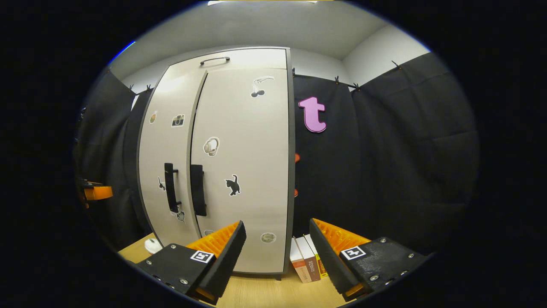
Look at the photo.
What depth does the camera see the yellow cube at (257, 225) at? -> no yellow cube visible
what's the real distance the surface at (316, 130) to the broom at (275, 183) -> can't see any broom
